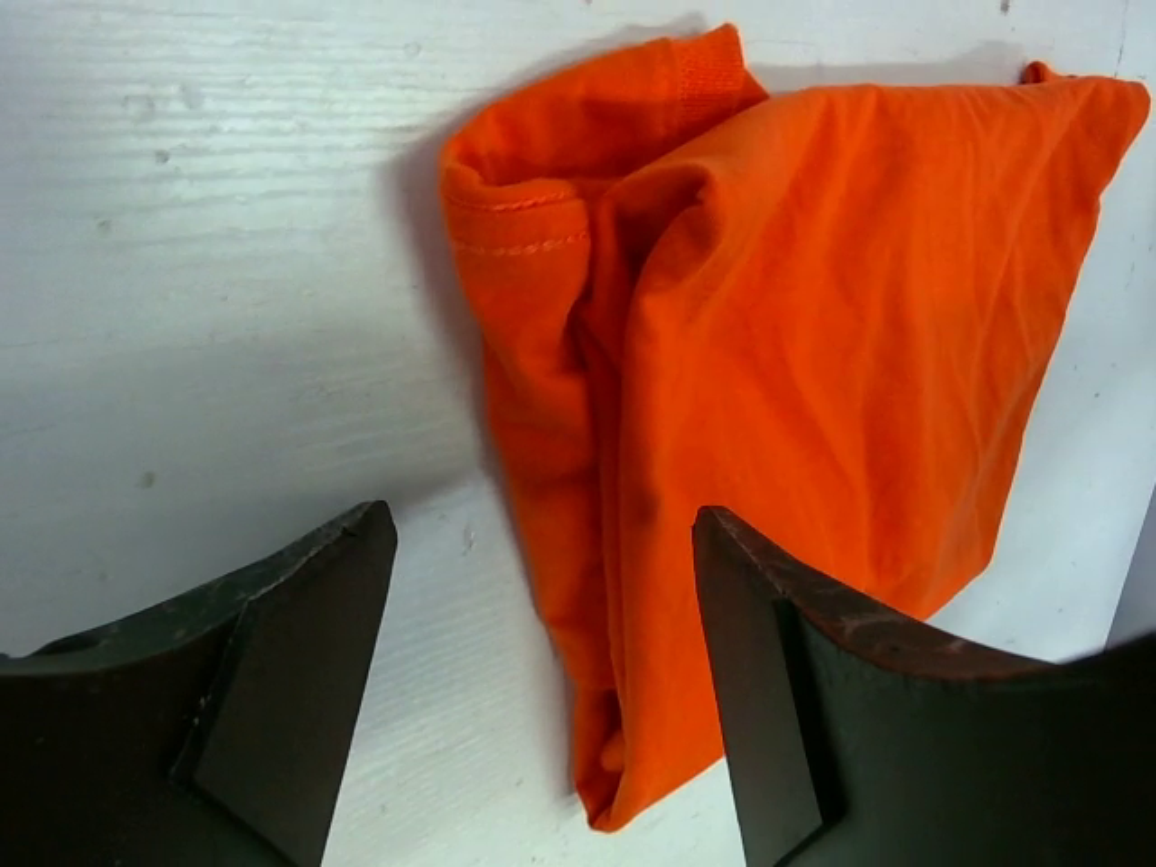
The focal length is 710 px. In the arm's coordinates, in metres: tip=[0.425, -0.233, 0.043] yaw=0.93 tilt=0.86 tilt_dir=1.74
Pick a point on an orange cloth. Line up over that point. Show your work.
Orange cloth: at (777, 307)
Going straight down, the gripper lands at: (480, 488)
Error right in the picture ≈ 0.074 m
Error up in the picture ≈ 0.039 m
Picture right, in the arm's axes = (cos(yaw), sin(yaw)) = (cos(0.93), sin(0.93)) = (0.598, 0.802)
Picture up, in the arm's axes = (-sin(yaw), cos(yaw)) = (-0.802, 0.598)
Move = error right × picture right + error up × picture up = 0.074 × (0.598, 0.802) + 0.039 × (-0.802, 0.598) = (0.013, 0.083) m
New position = tip + move = (0.425, -0.233) + (0.013, 0.083) = (0.438, -0.150) m
Length of the move = √(0.013² + 0.083²) = 0.084 m
Lined up before moving (within 0.02 m)? 0.084 ≥ 0.02, so no
